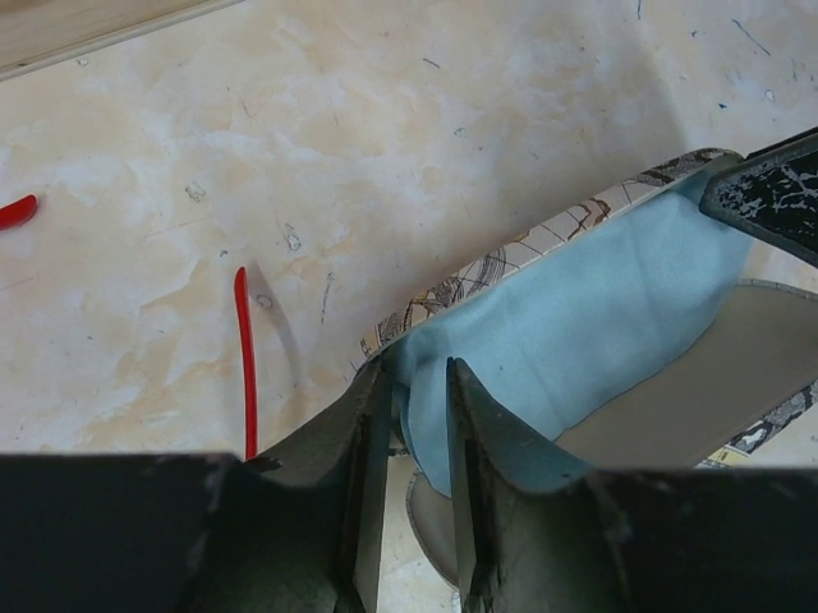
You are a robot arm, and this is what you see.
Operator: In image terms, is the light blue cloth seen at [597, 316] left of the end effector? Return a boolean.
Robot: False
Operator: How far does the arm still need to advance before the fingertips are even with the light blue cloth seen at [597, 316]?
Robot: About 0.030 meters.
